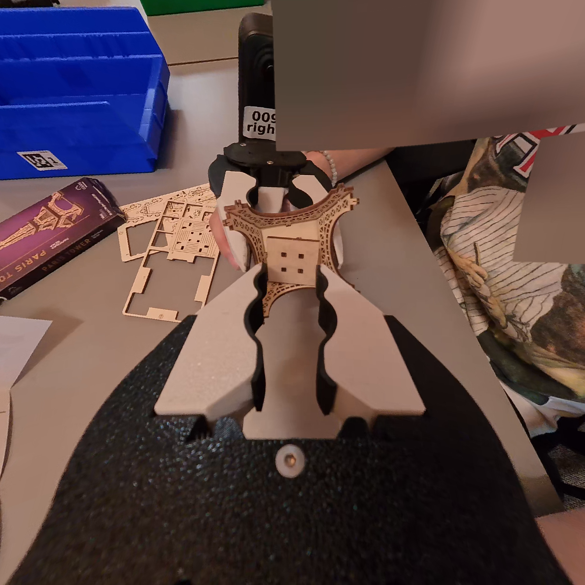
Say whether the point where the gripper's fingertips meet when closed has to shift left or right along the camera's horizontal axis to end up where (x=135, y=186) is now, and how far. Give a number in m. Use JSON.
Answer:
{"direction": "left", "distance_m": 0.229}

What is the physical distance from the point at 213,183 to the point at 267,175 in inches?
2.13

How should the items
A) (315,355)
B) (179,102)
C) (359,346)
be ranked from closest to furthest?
1. (359,346)
2. (315,355)
3. (179,102)

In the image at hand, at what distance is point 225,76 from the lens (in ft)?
1.510

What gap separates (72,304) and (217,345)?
310 millimetres

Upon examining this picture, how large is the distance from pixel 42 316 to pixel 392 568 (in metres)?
0.389

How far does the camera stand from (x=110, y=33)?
36.3cm

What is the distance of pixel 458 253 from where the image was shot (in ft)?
0.953

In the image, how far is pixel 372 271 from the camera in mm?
312

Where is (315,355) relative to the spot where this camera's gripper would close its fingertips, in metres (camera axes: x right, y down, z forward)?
(0.025, 0.084, 0.119)

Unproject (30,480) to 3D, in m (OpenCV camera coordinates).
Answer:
(-0.239, 0.171, 0.224)

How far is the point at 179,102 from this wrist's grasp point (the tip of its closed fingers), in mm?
465

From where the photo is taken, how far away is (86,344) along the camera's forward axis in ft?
0.889

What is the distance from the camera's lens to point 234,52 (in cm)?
49.0

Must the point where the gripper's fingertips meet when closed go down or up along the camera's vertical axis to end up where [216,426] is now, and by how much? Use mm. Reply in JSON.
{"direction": "down", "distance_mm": 49}

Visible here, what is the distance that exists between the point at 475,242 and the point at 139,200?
0.435 metres

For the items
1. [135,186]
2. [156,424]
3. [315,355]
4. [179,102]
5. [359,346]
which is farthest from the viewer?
[179,102]

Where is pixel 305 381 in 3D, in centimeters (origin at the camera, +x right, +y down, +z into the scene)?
(1.4, 9.5, 26.0)

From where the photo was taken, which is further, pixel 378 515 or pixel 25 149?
pixel 25 149

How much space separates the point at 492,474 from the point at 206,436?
6.5cm

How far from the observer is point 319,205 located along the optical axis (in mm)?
141

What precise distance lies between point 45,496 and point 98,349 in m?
0.130

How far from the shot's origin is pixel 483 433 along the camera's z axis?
2.30 inches

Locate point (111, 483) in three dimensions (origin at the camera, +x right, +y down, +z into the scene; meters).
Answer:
(-0.037, 0.039, 0.050)

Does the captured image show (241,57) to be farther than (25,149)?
No

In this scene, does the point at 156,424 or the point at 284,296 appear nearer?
the point at 156,424

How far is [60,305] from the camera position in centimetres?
28.7
